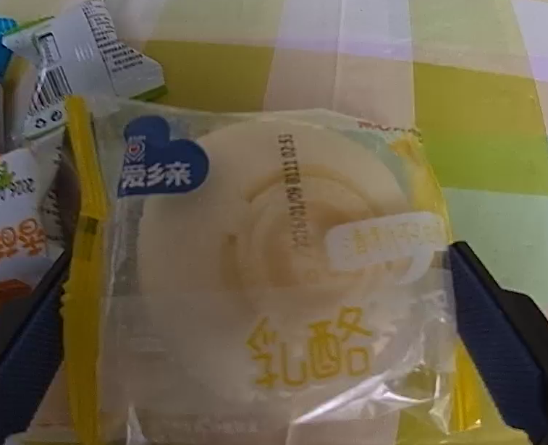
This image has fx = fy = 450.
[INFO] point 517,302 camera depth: 3.4 in
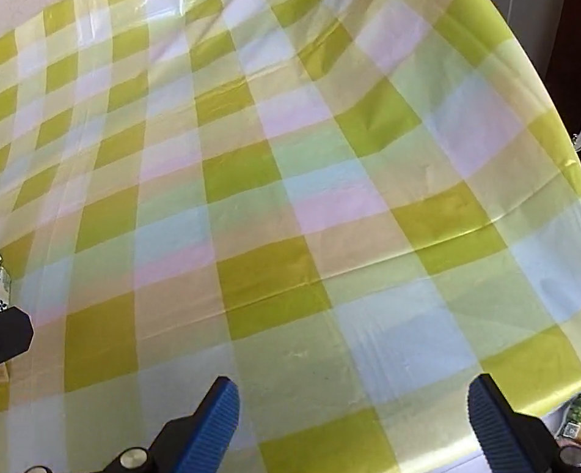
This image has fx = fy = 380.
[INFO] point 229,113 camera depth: 13.4 in
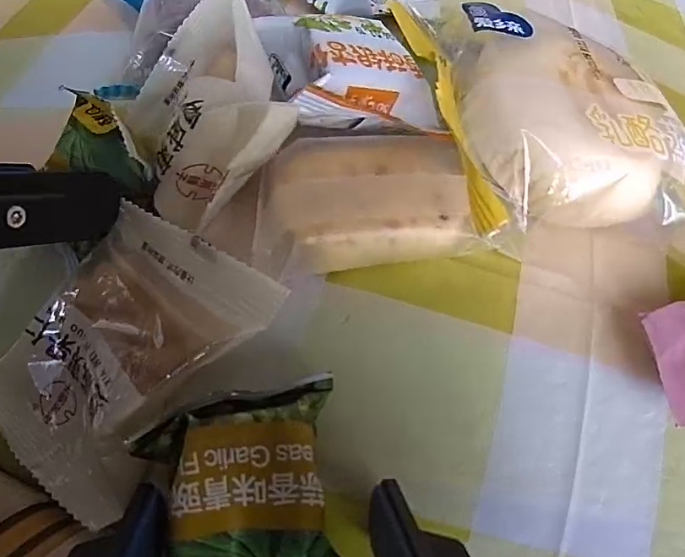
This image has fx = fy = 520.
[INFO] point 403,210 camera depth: 5.6 in
